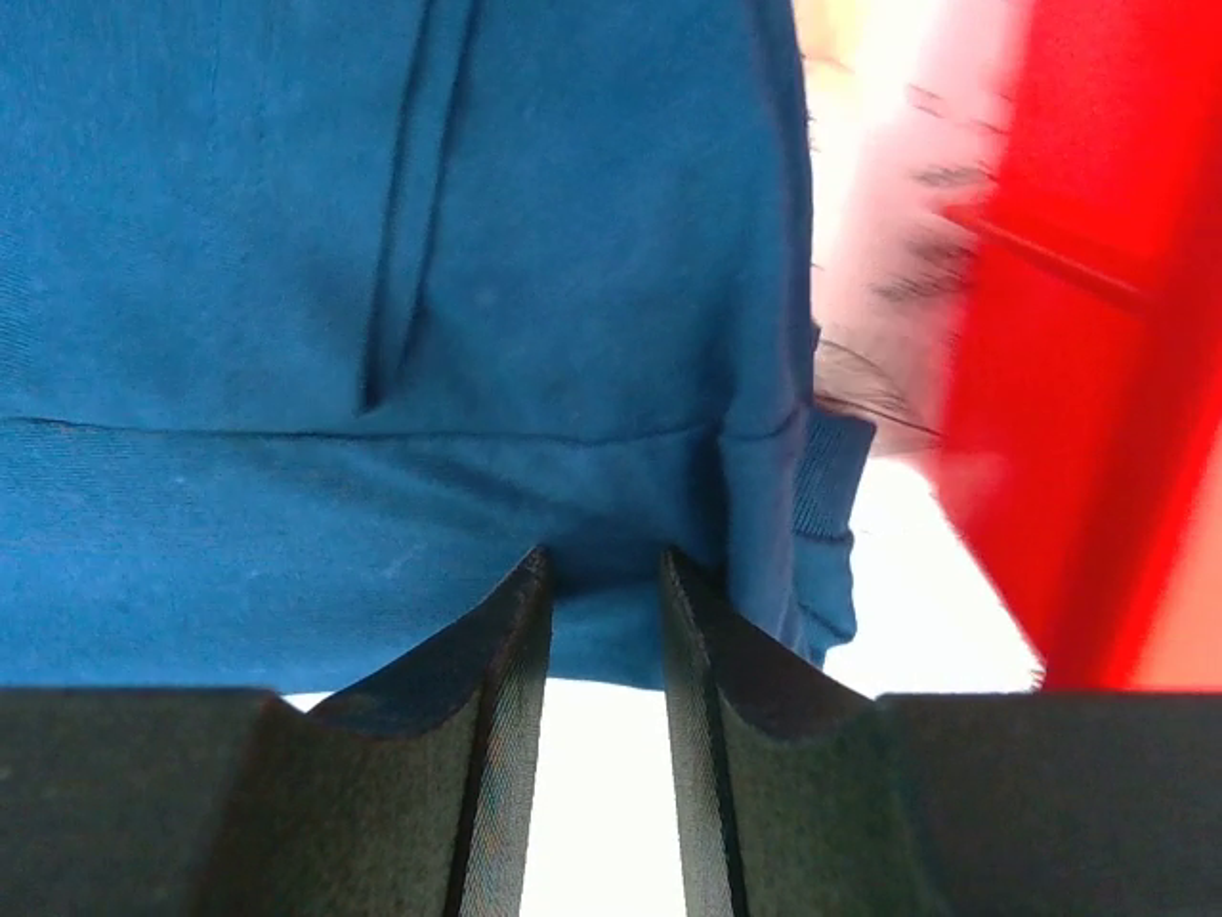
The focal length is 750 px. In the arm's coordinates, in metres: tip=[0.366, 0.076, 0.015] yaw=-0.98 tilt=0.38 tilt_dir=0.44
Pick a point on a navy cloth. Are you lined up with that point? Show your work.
Navy cloth: pixel (401, 295)
Where the gripper would land: (604, 563)
Gap right in the image ~ -0.032 m
Gap up in the image ~ 0.054 m
Image right, in the arm's axes = (cos(yaw), sin(yaw)) = (cos(-0.98), sin(-0.98)) = (0.557, -0.830)
Image up, in the arm's axes = (-sin(yaw), cos(yaw)) = (0.830, 0.557)
Move = gap right * image right + gap up * image up = -0.032 * (0.557, -0.830) + 0.054 * (0.830, 0.557) = (0.027, 0.057) m
New position = tip + move = (0.366, 0.076) + (0.027, 0.057) = (0.393, 0.133) m
Distance to move = sqrt(0.027**2 + 0.057**2) = 0.063 m
Lined up (within 0.02 m)? 0.063 >= 0.02, so no
